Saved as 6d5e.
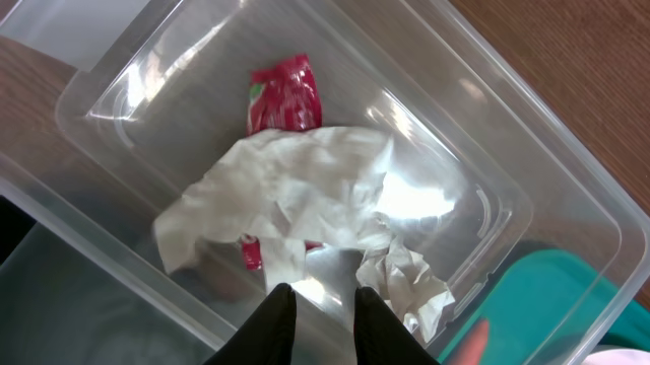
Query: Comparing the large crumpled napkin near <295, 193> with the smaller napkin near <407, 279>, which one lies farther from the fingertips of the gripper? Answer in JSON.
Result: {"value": "smaller napkin"}
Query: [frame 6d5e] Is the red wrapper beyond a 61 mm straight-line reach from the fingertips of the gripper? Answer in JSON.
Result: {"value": true}
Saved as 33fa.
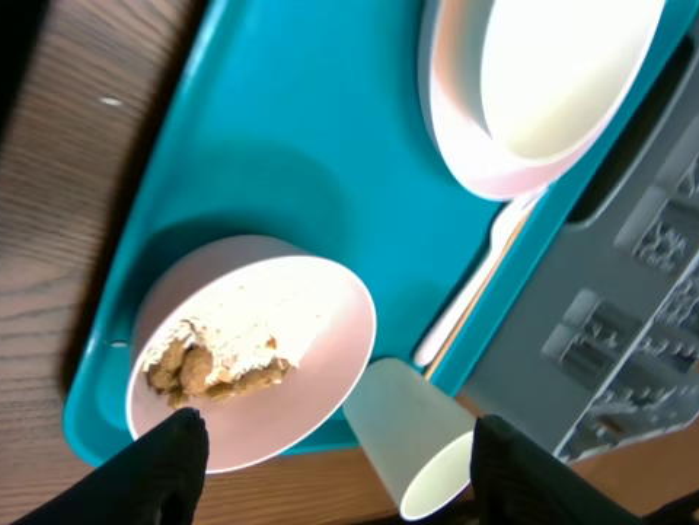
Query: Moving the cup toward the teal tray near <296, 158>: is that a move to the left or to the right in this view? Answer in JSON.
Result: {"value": "left"}
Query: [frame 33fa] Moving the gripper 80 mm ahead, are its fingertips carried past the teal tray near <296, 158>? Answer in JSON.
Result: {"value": false}
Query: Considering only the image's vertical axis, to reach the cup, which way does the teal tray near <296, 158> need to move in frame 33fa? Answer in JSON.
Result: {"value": "down"}
